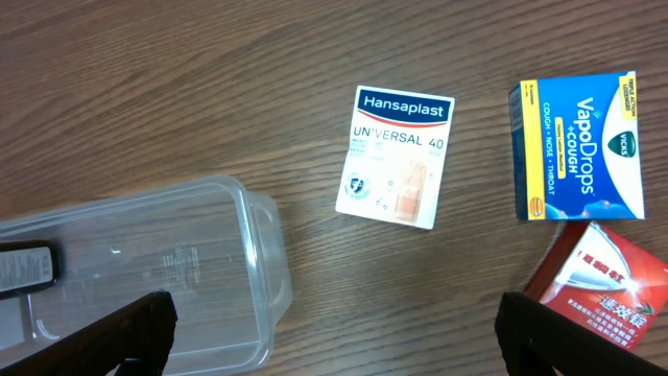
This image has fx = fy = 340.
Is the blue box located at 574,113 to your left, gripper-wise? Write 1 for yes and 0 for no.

0

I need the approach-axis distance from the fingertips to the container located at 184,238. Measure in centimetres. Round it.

Estimated 21 cm.

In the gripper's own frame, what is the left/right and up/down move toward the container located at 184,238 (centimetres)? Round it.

Move 15 cm left and 12 cm down.

